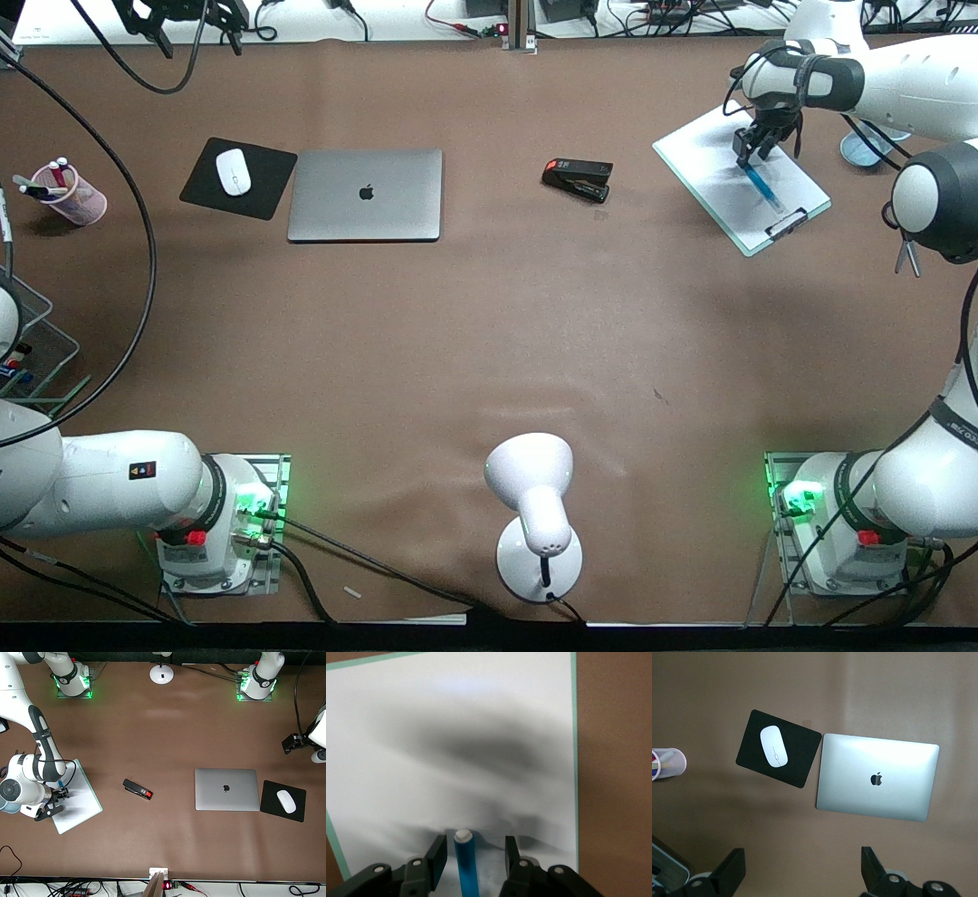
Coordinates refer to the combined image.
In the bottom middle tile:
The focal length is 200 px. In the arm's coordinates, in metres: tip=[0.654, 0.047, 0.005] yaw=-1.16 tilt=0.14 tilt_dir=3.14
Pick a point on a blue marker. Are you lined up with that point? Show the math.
Blue marker: at (466, 866)
Going straight down, the gripper lands at: (477, 844)
Offset right in the image ≈ -0.010 m
Offset up in the image ≈ -0.014 m
Image right, in the arm's axes = (cos(yaw), sin(yaw)) = (cos(-1.16), sin(-1.16)) = (0.399, -0.917)
Image up, in the arm's axes = (-sin(yaw), cos(yaw)) = (0.917, 0.399)
Move = offset right × image right + offset up × image up = -0.010 × (0.399, -0.917) + (-0.014) × (0.917, 0.399) = (-0.017, 0.004) m
New position = tip + move = (0.654, 0.047) + (-0.017, 0.004) = (0.637, 0.051) m
Distance to move = √((-0.017)² + 0.004²) = 0.017 m
Lined up (within 0.02 m)? 0.017 < 0.02, so yes
